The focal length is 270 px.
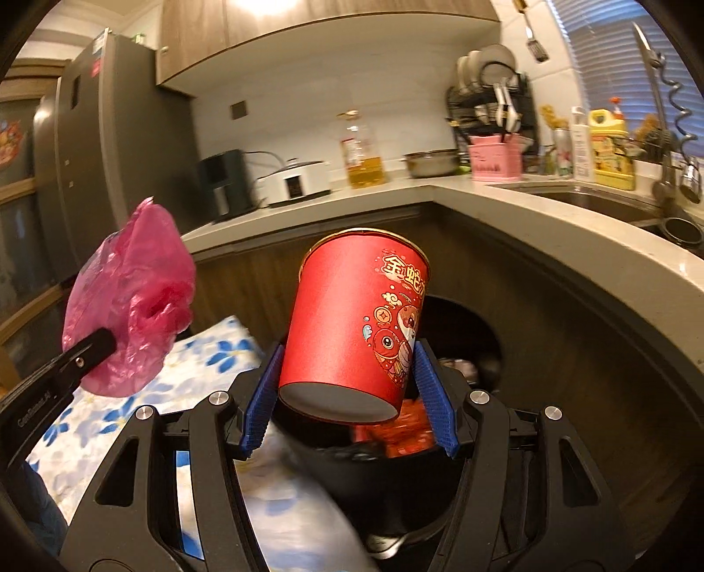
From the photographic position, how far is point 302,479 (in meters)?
0.195

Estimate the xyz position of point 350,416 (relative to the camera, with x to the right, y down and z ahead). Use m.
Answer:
(0.001, 0.061, 0.110)

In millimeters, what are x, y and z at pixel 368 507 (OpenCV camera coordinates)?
(18, 208, 178)

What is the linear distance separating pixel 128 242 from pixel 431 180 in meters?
0.888

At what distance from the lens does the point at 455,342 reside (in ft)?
0.929

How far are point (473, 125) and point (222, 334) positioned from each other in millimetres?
1250

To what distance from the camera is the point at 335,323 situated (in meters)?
0.105

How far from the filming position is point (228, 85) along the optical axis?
1.022m

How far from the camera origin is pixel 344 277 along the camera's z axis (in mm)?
118

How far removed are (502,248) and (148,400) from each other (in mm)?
638

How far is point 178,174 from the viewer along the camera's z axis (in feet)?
3.215

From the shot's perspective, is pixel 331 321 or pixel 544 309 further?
pixel 544 309

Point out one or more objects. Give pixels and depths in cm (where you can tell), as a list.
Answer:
- sink [590, 205]
- white cooker [295, 178]: 93.5 cm
- oil bottle [363, 154]: 99.7 cm
- red paper cup [357, 317]: 10.5 cm
- black trash bin [352, 480]: 14.5 cm
- pink caddy [495, 161]: 59.5 cm

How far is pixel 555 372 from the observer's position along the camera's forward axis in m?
0.276

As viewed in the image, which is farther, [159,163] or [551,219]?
[159,163]

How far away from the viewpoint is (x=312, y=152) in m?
1.181

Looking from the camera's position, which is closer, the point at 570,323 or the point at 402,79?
the point at 570,323

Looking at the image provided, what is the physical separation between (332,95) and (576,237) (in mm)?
1271
